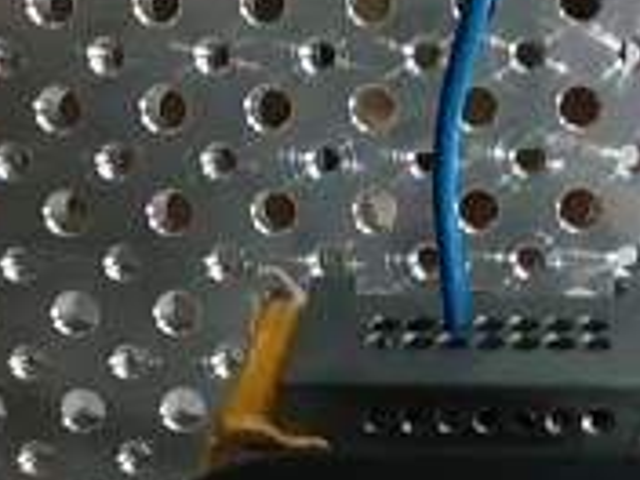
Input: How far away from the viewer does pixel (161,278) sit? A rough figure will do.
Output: I'd say 22 centimeters.
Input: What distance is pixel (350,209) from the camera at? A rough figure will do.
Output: 22 centimeters.
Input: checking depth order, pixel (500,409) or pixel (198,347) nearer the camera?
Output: It looks like pixel (500,409) is nearer.
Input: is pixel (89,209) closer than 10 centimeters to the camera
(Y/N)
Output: N.
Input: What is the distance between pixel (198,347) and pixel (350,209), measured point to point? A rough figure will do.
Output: It's about 4 centimeters.
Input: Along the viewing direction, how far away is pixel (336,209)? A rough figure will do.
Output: Estimated at 22 centimeters.
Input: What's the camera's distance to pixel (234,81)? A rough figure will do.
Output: Roughly 22 centimeters.
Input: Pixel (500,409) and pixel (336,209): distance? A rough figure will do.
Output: Roughly 11 centimeters.
